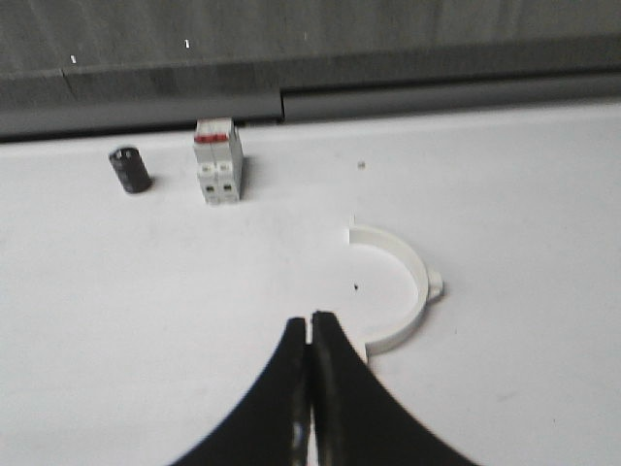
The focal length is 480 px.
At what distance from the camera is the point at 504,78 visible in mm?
560

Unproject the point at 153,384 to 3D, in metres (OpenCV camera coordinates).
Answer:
(-0.114, 0.121, 0.358)

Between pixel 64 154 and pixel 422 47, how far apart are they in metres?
0.42

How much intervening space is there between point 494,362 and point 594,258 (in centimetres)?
14.3

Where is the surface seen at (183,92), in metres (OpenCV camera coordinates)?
(-0.138, -0.144, 0.535)

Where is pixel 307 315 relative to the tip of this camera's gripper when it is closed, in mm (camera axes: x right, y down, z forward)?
(-3, 44, 274)

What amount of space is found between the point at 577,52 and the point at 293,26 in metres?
0.31

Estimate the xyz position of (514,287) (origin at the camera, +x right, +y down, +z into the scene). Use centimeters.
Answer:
(17.1, 5.4, 39.6)

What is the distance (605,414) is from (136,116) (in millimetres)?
538

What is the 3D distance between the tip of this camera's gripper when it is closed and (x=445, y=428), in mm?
247

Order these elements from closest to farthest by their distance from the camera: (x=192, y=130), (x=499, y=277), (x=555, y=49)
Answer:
1. (x=499, y=277)
2. (x=555, y=49)
3. (x=192, y=130)

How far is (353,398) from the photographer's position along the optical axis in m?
0.08

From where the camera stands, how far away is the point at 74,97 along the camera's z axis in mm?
537

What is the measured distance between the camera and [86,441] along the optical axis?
0.33 m

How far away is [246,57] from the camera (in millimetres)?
512

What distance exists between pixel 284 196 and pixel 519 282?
0.23 m

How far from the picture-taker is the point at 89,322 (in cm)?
40.1

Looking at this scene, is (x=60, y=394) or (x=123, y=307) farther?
(x=123, y=307)

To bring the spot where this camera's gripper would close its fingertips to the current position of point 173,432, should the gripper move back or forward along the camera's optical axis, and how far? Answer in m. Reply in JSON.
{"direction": "forward", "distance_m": 0.216}

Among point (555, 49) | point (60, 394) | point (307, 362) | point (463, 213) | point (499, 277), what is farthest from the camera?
point (555, 49)

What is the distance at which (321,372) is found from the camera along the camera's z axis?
89 mm

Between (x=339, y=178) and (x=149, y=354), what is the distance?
9.99 inches

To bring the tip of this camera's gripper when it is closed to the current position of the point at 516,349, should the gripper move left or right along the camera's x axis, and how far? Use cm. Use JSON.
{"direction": "right", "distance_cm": 15.3}

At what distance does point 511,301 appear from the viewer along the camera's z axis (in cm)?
38.7

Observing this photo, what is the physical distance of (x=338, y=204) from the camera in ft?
1.57

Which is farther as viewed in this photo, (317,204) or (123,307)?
(317,204)
